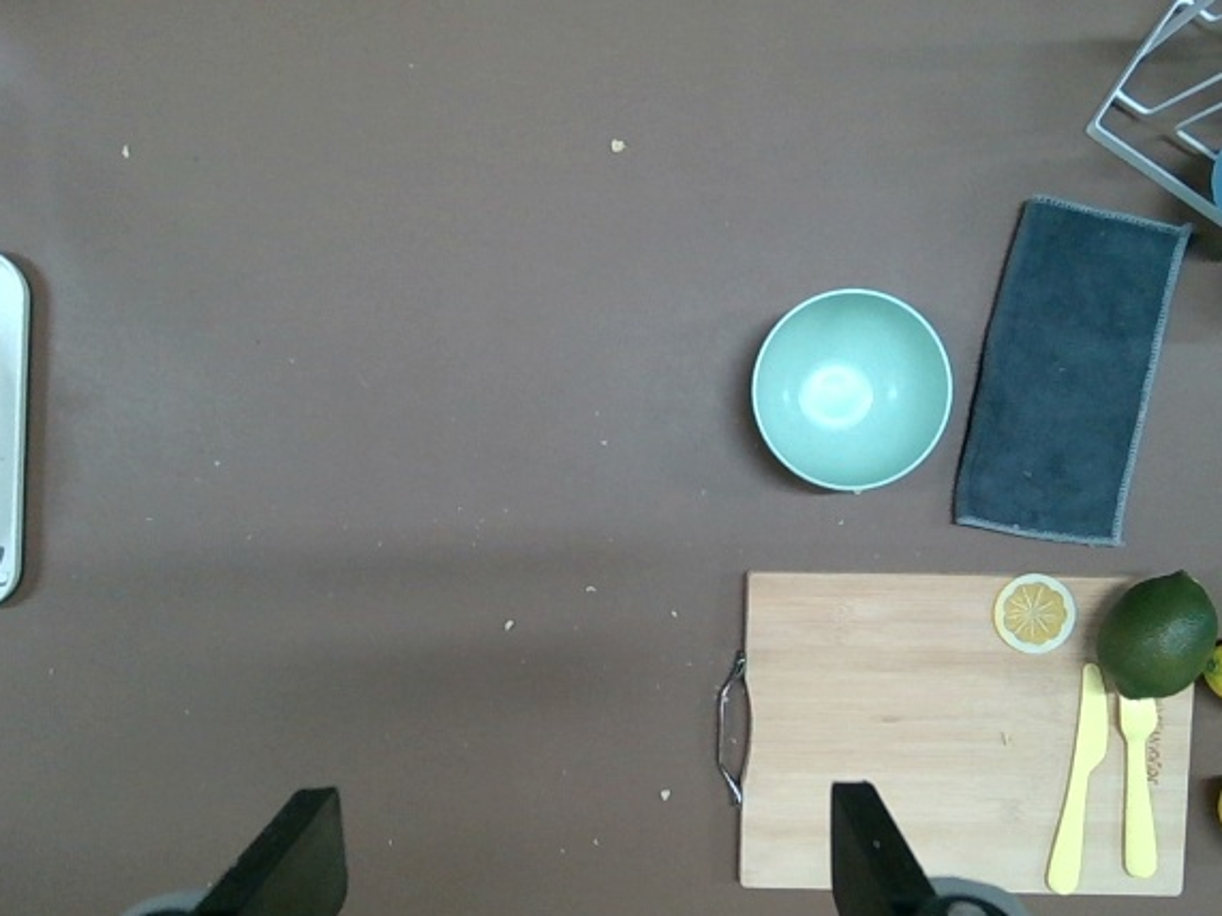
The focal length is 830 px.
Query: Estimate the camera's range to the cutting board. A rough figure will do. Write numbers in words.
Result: Twenty-four inches
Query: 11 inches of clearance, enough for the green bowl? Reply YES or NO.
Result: YES
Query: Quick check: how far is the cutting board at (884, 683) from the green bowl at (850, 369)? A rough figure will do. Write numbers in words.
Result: Nine inches
